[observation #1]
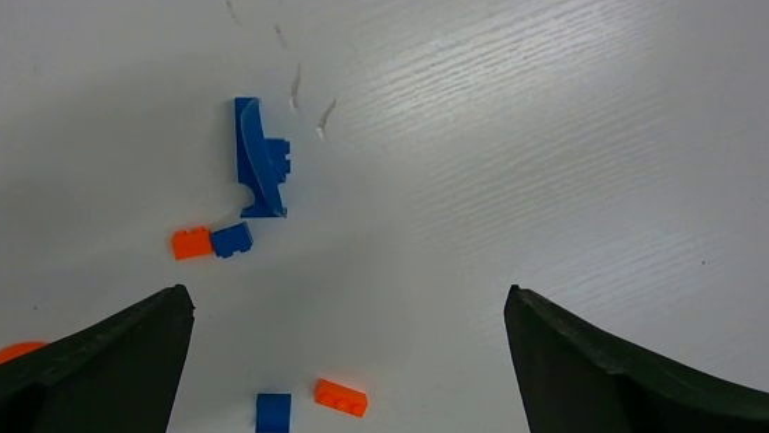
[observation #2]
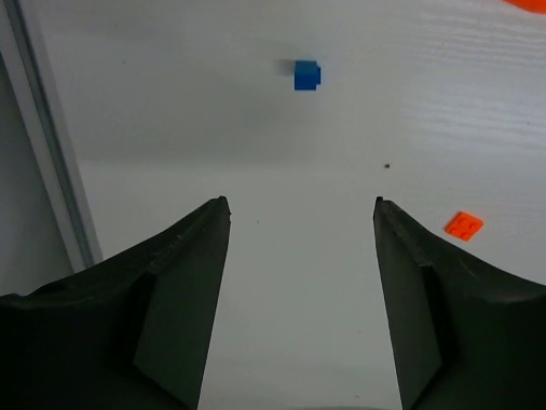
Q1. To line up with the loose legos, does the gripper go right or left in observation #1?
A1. left

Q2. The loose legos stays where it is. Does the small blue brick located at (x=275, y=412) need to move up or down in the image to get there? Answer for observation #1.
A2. up

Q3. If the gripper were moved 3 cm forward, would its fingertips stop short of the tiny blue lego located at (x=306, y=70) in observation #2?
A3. yes

